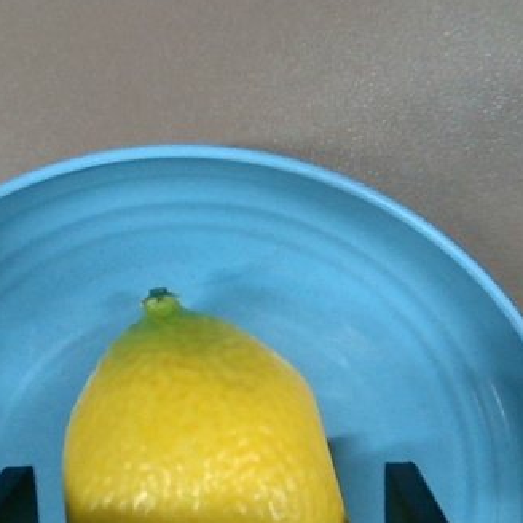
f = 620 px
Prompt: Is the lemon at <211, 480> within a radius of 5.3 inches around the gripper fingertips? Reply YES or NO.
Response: YES

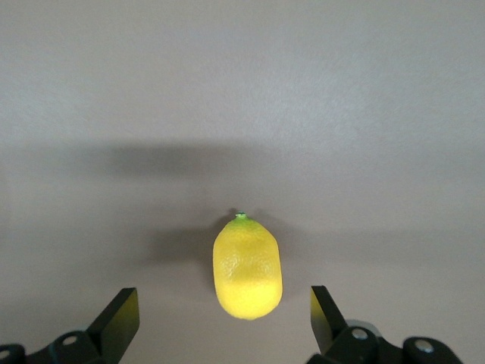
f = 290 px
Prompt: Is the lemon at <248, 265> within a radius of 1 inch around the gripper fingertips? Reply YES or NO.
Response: NO

